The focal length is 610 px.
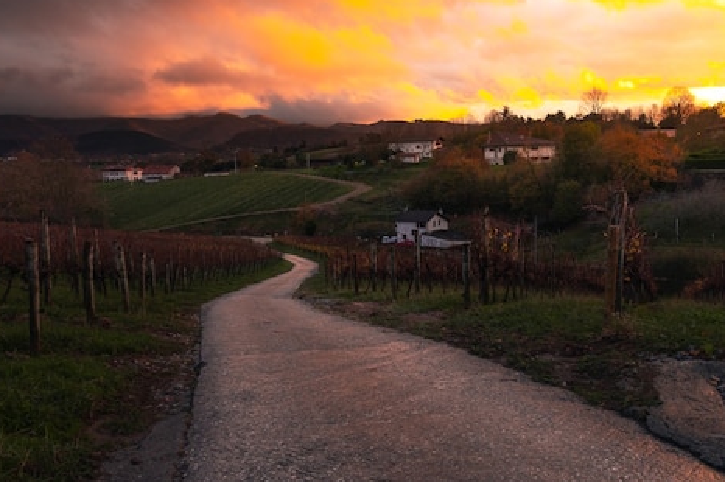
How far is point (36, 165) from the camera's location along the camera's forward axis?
5834cm

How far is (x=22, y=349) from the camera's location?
9203mm

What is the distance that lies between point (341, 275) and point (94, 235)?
12364mm

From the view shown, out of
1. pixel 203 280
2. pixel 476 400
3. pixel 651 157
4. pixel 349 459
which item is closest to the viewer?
pixel 349 459

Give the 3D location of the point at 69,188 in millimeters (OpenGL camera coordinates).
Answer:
(-29257, 5192, -58962)

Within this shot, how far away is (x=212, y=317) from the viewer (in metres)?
17.1

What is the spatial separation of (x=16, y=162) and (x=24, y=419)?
63152mm

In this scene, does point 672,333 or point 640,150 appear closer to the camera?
point 672,333

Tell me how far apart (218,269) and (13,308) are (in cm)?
2504

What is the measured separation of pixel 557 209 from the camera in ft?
207

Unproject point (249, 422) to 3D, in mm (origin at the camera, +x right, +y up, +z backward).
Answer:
(-1263, -2026, -6698)

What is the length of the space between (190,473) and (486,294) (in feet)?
40.2

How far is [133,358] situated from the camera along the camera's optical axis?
10.1m

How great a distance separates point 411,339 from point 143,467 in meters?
7.14

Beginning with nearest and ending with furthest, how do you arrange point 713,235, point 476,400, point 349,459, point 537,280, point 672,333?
point 349,459, point 476,400, point 672,333, point 537,280, point 713,235

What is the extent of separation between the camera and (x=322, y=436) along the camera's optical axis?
622 cm

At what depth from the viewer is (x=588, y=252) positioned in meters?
52.5

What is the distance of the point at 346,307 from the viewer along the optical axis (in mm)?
19039

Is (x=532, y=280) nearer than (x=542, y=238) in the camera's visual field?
Yes

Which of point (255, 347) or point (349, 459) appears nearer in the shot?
point (349, 459)

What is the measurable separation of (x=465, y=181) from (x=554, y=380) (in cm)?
7369

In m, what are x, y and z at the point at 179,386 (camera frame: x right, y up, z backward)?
(-2.68, -2.14, -8.74)

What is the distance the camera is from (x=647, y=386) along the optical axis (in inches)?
306
